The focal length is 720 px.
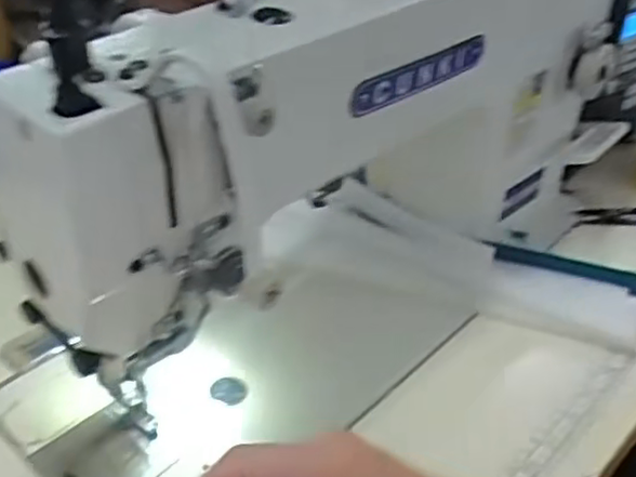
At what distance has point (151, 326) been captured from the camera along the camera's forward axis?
357 mm

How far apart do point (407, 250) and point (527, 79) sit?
145mm

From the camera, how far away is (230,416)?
43.8 cm

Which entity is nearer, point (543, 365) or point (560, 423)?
point (560, 423)

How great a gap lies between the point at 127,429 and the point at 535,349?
0.27 m

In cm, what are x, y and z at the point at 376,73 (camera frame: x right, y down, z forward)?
(3.0, -8.6, 38.2)

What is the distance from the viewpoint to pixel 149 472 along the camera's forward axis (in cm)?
39.8

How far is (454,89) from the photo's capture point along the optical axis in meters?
0.44

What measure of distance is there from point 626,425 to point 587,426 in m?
0.02

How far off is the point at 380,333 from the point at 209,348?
0.389 feet

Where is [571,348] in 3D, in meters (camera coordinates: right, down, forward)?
(0.166, 0.074, 0.485)

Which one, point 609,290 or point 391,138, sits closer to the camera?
point 391,138

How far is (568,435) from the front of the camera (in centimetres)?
42.6

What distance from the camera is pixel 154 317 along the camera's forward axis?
0.36m

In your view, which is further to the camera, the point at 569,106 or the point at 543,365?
the point at 569,106

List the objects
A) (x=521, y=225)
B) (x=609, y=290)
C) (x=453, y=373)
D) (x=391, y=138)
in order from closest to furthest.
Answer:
(x=391, y=138), (x=453, y=373), (x=609, y=290), (x=521, y=225)

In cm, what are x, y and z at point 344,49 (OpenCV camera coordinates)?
(1.2, -9.2, 35.8)

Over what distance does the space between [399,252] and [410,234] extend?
1.7 cm

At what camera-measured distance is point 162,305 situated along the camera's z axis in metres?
0.35

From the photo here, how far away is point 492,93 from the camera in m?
0.47

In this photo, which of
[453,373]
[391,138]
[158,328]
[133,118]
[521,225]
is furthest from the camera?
[521,225]

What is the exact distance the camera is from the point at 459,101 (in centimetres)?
44.8

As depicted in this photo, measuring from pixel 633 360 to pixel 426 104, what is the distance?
0.22 meters
